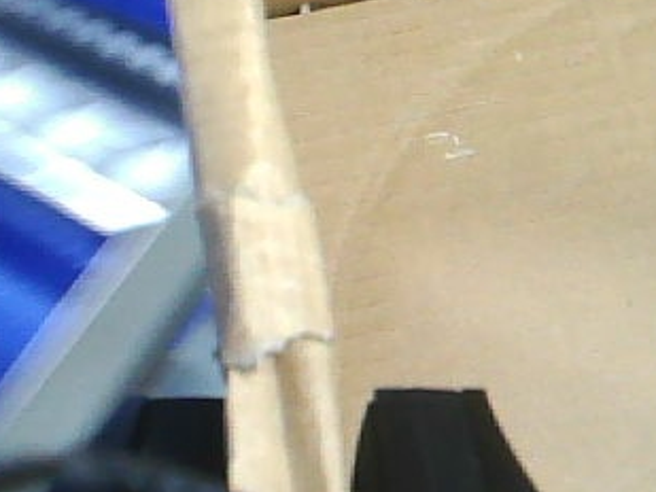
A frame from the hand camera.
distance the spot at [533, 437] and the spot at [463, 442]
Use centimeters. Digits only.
19.7

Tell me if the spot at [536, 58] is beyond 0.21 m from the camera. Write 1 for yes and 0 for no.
1

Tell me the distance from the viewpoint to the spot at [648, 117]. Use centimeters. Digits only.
31.8

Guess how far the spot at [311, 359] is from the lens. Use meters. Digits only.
0.093

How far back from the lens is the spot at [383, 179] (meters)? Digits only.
0.310

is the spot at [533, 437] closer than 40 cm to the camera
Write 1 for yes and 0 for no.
1

